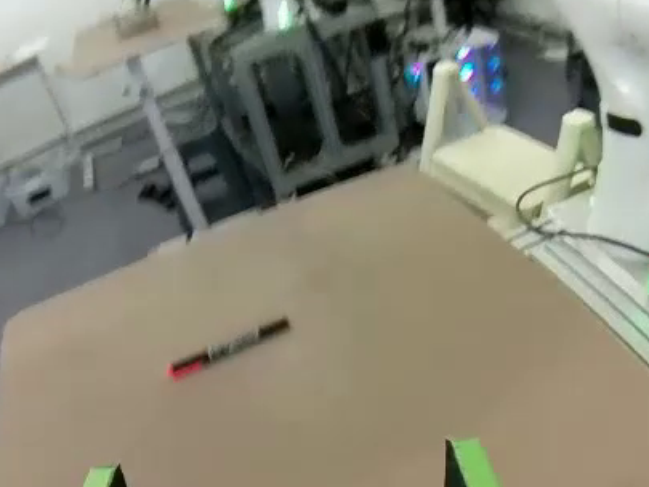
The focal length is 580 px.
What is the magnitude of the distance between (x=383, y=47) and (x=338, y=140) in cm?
44.9

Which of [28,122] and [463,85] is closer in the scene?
[463,85]

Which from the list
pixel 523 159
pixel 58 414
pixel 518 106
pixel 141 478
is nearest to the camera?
pixel 141 478

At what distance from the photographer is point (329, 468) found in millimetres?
438

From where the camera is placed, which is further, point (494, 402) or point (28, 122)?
point (28, 122)

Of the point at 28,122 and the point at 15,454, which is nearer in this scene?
the point at 15,454

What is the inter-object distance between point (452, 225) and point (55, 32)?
372.6 cm

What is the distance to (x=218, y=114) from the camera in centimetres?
268.6

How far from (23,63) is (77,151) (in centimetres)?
83.5

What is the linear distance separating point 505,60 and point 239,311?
3.515 meters

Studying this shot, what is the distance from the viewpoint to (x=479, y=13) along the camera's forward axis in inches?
157.36

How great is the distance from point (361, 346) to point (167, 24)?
2.028m

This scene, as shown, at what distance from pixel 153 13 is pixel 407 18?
3.839 feet

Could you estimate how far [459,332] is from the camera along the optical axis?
0.531m

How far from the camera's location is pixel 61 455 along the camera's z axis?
1.609 feet

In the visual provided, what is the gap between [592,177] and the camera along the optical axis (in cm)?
92.7

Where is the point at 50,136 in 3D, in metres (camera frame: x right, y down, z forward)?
(-1.940, -0.804, 3.816)

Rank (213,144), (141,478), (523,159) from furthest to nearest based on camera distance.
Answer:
(213,144), (523,159), (141,478)

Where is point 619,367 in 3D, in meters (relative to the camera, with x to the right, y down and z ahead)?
(0.261, 0.102, 0.459)

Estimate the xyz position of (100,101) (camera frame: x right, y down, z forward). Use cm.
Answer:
(-156.7, -103.7, 384.9)

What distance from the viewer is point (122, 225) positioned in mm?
2763

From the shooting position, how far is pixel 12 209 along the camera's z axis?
315.0 centimetres

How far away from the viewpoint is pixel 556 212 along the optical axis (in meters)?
0.867
